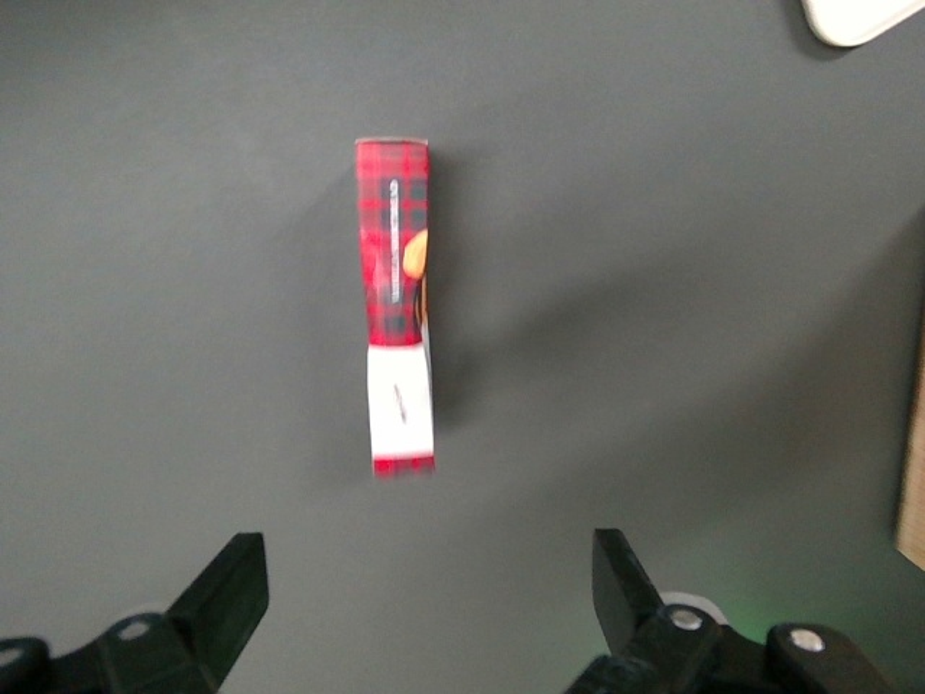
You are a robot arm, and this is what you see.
Looking at this picture, how long is the cookie box?
Answer:
202 millimetres
Am I right that the cookie box is wider than 90 millimetres?
Answer:
no
How much distance separates the camera from the cookie box?
Answer:
338 millimetres
